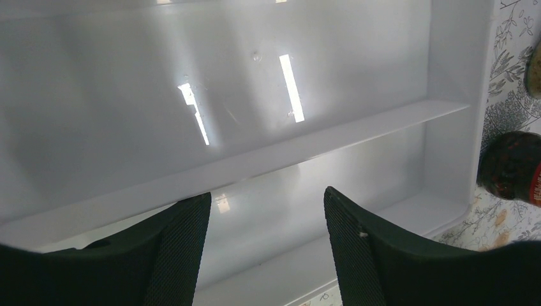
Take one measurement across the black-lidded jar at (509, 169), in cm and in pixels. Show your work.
Physical span ≈ 6.1 cm
Edge pixels: (509, 132), (509, 199)
Span in the image = 199 - 132 = 67 px
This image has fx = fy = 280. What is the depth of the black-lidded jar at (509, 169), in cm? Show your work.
Depth = focal length × physical span / span in the image = 280 × 6.1 / 67 = 25.5 cm
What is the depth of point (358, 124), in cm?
18.3
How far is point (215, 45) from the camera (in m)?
0.14
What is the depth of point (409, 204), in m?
0.23
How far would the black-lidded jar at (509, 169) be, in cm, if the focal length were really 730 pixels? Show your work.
Depth = focal length × physical span / span in the image = 730 × 6.1 / 67 = 66.5 cm
